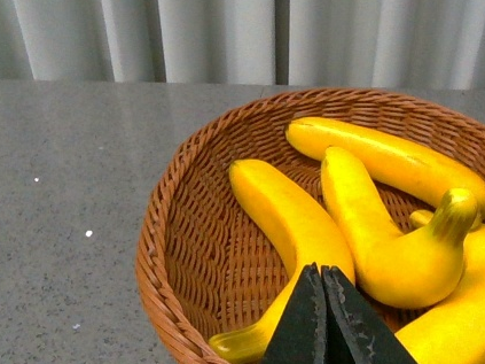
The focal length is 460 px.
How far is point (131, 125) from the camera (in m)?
0.517
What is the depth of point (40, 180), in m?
0.418
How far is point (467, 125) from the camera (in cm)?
36.9
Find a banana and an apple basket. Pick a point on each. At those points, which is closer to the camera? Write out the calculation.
Banana: at (398, 162), depth ≈ 36.2 cm
Apple basket: at (210, 271), depth ≈ 28.9 cm
Depths: 28.9 < 36.2
Closer: apple basket
